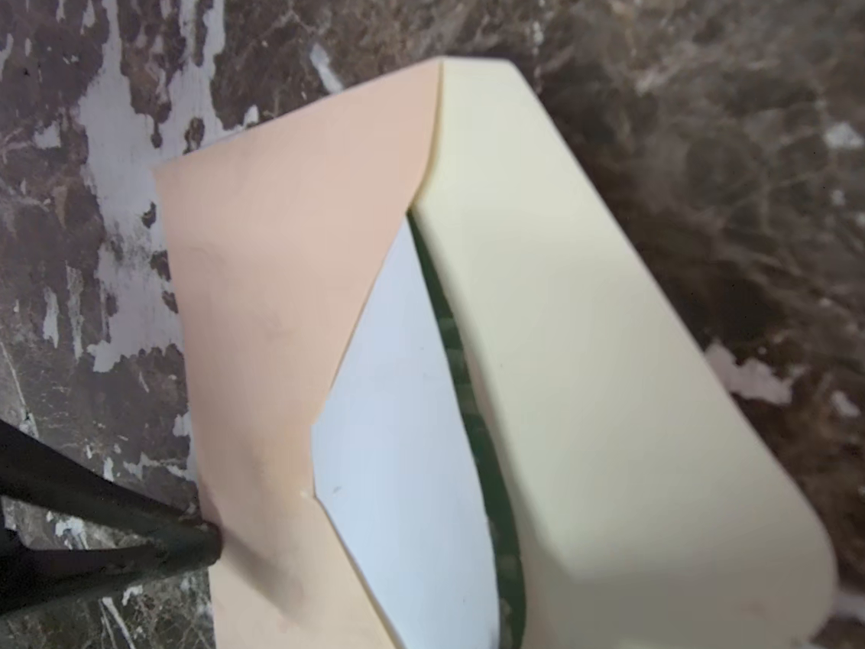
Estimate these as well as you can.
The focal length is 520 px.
**Question:** If you rotated this photo by 180 degrees, would the envelope at (272, 331) be the higher of the two, compared with the letter at (398, 443)?
**Answer:** No.

**Question:** If the centre marker had to be moved to sit on the envelope at (272, 331), should the marker go left or right?
**Answer:** Left.

